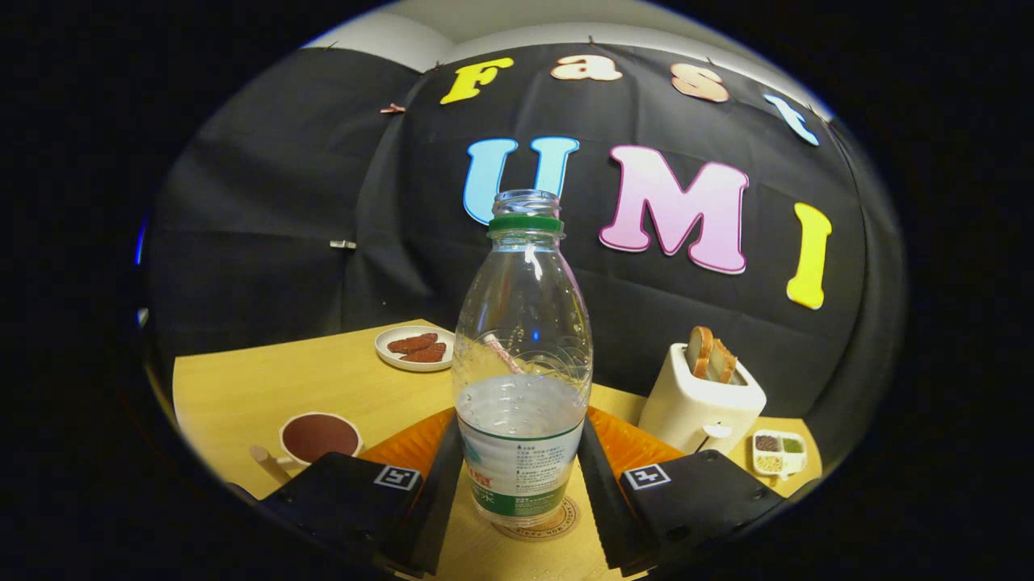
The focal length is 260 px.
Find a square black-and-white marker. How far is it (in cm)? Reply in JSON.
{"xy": [644, 477], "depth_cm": 6.3}
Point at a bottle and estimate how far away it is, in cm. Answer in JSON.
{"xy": [522, 352], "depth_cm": 9.5}
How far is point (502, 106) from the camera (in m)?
0.610
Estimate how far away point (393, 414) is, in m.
0.316
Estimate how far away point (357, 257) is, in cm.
88.7
